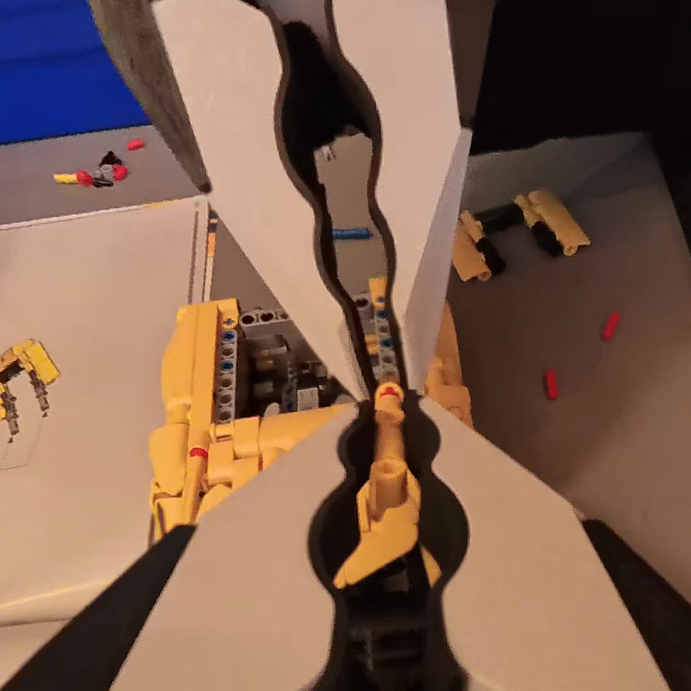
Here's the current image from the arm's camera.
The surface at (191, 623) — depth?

about 7 centimetres

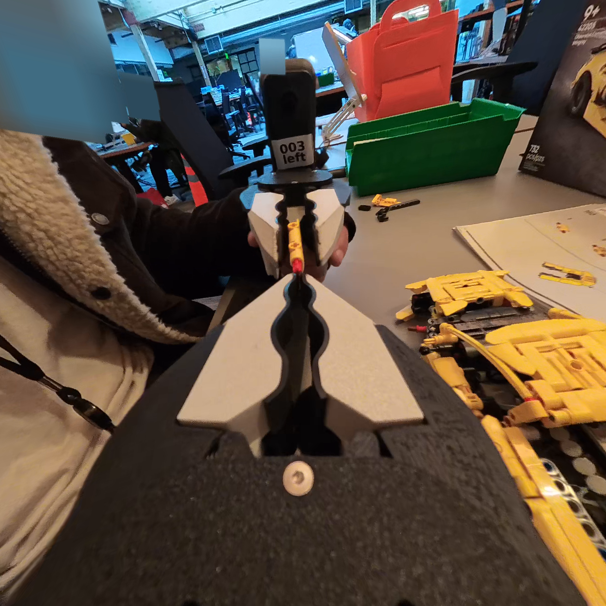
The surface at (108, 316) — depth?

about 25 centimetres

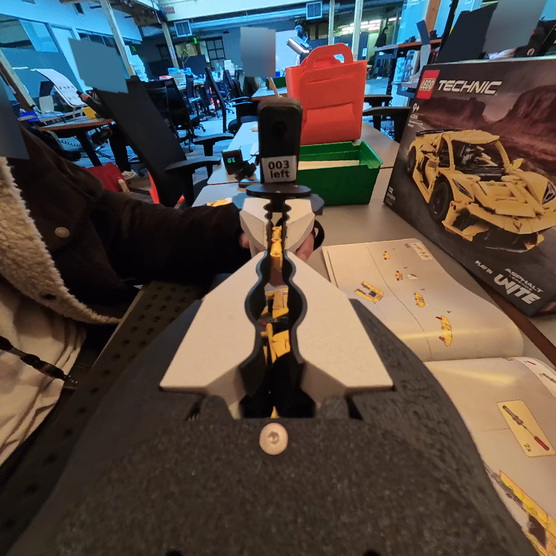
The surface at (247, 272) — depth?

about 11 centimetres

